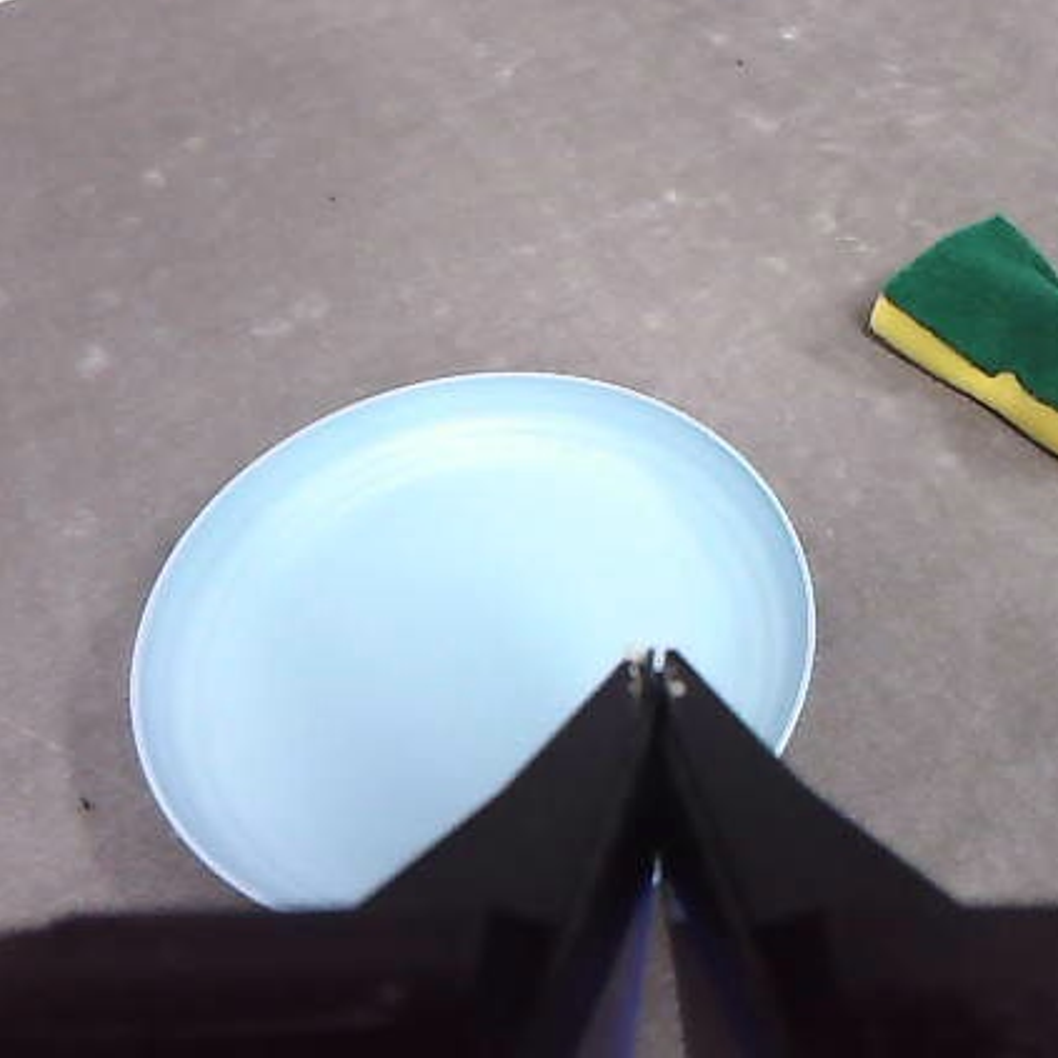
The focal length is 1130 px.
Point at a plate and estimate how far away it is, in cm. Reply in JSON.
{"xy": [411, 589], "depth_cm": 37.0}
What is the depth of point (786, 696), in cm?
33.4
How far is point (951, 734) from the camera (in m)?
0.340
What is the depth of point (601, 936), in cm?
9.1
